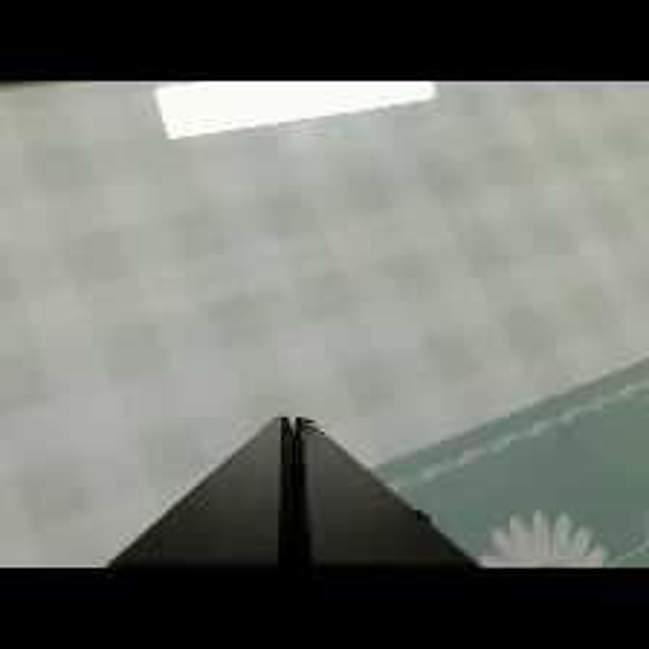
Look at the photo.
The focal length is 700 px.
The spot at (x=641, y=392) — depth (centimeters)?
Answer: 58.1 centimeters
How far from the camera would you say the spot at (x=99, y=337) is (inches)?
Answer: 18.4 inches
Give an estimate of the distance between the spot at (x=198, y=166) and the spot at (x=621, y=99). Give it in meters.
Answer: 0.442 meters
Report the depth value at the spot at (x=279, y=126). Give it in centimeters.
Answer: 56.5 centimeters
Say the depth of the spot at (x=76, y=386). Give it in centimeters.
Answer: 45.3 centimeters
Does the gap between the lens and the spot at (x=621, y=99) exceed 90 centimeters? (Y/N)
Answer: N
